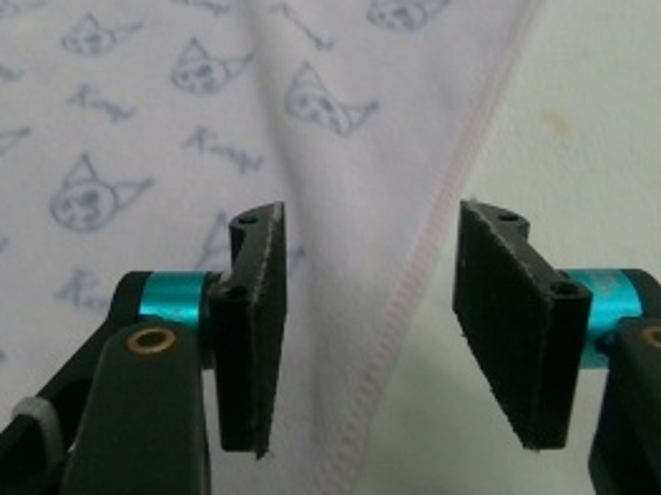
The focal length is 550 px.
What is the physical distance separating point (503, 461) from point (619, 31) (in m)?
0.147

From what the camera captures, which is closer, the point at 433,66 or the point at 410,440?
the point at 410,440

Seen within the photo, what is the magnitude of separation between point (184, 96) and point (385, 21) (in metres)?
0.077

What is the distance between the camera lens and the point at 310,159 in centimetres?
16.1

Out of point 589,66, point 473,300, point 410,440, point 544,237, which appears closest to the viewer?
point 473,300

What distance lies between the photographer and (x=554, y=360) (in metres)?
0.072

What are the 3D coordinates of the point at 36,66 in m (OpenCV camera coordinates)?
(-0.111, -0.068, 0.199)

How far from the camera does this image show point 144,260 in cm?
14.7

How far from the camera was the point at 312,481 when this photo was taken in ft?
0.374

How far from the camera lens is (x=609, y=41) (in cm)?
17.8

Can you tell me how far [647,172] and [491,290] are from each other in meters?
0.090

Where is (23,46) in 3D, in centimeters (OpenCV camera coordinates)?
(-12.1, -7.9, 20.8)

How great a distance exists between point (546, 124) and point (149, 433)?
14.5cm

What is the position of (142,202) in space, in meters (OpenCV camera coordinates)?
(-0.055, -0.013, 0.158)

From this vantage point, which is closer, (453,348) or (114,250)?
(453,348)

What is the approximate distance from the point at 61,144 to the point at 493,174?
0.136 metres

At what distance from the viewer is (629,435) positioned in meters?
0.066

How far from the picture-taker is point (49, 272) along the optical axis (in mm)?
148

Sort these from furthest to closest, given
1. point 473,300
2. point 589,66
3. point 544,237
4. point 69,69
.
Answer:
point 69,69 → point 589,66 → point 544,237 → point 473,300

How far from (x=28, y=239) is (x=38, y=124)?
50 millimetres

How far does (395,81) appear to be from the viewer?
0.177 m

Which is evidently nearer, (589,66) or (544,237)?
(544,237)

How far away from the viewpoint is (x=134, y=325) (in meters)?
0.072
